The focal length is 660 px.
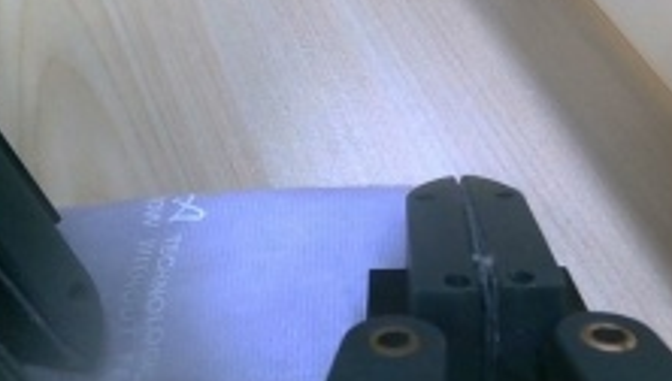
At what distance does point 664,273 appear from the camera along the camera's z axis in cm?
11.9

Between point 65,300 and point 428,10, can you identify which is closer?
point 65,300

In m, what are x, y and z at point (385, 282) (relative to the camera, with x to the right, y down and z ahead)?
(0.006, 0.011, 0.079)

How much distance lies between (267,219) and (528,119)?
0.068 m

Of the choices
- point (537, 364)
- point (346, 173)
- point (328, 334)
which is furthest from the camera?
point (346, 173)

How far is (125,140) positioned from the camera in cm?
15.6

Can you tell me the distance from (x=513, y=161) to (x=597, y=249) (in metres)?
0.026

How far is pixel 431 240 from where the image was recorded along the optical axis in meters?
0.075

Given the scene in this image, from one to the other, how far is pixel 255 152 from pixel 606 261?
0.255 ft

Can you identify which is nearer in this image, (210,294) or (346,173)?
(210,294)

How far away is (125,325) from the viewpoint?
96mm

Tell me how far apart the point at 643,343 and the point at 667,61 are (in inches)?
3.57

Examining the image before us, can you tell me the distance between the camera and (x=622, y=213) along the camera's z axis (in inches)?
5.00

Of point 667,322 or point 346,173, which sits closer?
point 667,322

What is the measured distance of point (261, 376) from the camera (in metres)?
0.088

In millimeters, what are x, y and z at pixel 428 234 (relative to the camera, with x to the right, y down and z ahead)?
(11, 5, 76)

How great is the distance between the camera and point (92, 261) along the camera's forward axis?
105 mm

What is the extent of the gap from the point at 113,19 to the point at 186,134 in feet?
0.149

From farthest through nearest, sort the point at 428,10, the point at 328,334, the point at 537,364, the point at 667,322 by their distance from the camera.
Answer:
the point at 428,10
the point at 667,322
the point at 328,334
the point at 537,364

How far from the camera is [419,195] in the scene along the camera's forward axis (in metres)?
0.088

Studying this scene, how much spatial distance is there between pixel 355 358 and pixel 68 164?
0.378 ft

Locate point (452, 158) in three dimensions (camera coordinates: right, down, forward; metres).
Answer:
(0.025, -0.007, 0.140)

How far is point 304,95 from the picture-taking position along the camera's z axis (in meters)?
0.155
